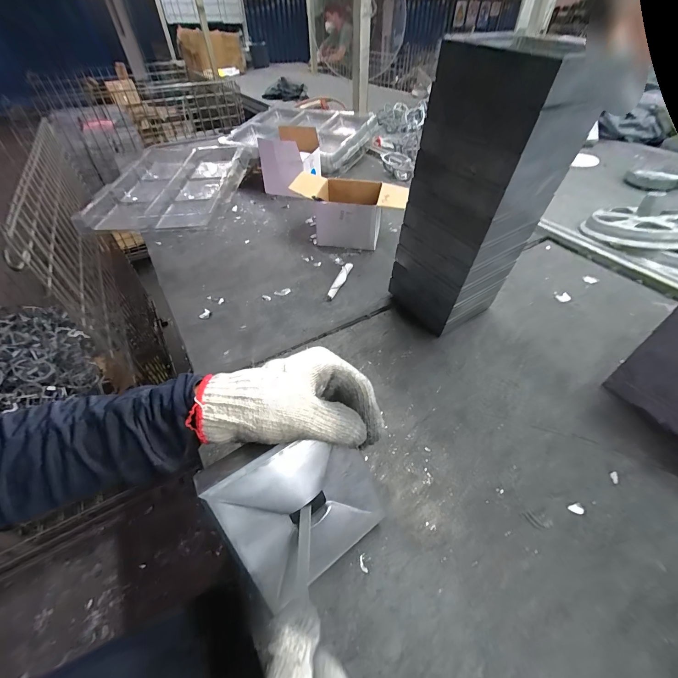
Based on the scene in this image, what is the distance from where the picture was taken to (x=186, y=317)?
21.37 inches

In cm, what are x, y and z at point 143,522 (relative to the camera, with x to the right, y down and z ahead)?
(-61.2, 57.6, 98.8)

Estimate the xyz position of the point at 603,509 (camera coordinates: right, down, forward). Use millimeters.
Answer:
(279, 180, 332)

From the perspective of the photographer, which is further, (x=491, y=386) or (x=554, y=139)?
(x=491, y=386)

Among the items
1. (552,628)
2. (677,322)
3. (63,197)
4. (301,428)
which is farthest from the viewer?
(63,197)

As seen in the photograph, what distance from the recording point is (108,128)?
1772mm

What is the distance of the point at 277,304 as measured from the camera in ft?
1.867

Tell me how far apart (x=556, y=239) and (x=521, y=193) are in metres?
0.456

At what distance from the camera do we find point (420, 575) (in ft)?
0.972

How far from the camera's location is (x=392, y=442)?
38.8 cm

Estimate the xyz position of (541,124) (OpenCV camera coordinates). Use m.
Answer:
(0.186, -0.197, 0.288)

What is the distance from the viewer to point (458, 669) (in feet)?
0.829

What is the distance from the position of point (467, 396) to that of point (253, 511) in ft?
1.039

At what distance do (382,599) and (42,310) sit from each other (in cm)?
173.5

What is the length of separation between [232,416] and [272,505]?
0.251 feet

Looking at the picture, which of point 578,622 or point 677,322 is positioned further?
point 677,322

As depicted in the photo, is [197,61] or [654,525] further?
[197,61]

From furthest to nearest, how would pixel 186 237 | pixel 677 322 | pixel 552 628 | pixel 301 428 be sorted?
1. pixel 186 237
2. pixel 677 322
3. pixel 552 628
4. pixel 301 428

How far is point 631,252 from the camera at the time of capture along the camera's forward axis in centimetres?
65.0

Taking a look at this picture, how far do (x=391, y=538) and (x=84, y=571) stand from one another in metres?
1.099

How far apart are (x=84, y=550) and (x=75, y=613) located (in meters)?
0.150

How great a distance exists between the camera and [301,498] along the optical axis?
25.7 cm

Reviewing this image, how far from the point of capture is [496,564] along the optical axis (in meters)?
0.301
